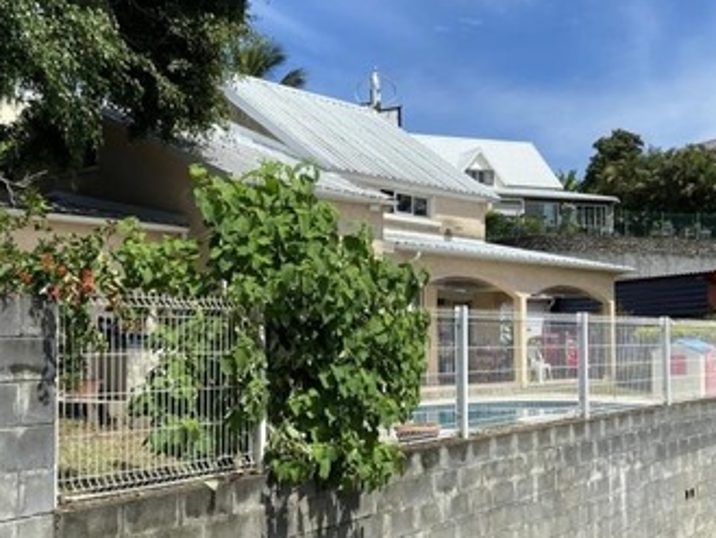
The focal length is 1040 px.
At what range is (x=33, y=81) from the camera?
1093cm

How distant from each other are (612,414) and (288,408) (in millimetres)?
5028

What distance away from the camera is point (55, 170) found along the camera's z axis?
1486 centimetres

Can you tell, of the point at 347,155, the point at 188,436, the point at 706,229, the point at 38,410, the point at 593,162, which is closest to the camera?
the point at 38,410

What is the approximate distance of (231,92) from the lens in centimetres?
2358

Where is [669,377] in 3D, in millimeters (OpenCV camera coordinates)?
(3540, 1241, 11884)

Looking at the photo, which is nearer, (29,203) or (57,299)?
(57,299)

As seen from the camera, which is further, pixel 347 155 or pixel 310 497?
pixel 347 155

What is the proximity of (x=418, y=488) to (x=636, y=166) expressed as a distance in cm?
4167

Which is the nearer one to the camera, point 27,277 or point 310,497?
point 27,277

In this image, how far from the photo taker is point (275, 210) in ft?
21.0

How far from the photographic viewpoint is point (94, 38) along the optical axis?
11496 millimetres

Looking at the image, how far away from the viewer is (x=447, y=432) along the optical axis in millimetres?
7997

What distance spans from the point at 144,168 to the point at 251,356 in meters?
14.3

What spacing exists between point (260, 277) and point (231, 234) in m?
0.32

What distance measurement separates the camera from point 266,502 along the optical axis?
237 inches

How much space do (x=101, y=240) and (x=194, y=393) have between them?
100cm

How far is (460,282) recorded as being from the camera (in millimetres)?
23682

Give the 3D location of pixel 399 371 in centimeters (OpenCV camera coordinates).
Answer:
(27, 66, 673)

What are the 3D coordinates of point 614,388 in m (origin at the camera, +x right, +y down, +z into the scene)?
(2.61, 1.22, 10.62)

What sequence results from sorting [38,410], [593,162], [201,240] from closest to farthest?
[38,410] → [201,240] → [593,162]

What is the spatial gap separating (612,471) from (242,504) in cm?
544

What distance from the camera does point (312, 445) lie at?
6.28m
